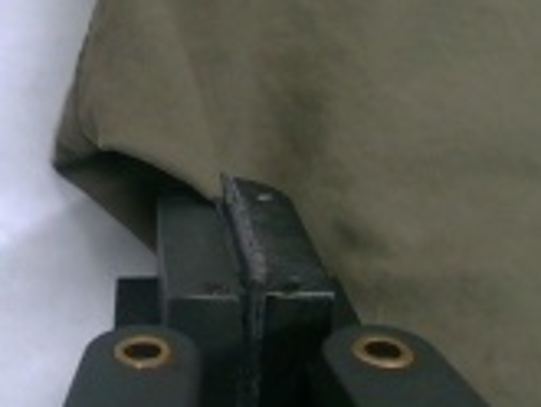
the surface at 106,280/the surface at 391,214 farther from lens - the surface at 391,214
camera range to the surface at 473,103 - 5.9 inches
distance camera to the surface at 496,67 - 6.4 inches
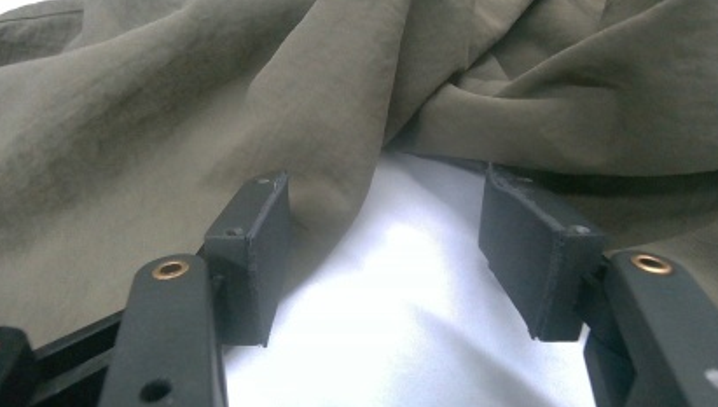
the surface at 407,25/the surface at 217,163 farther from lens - the surface at 217,163
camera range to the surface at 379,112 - 4.7 inches
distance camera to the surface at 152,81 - 5.3 inches
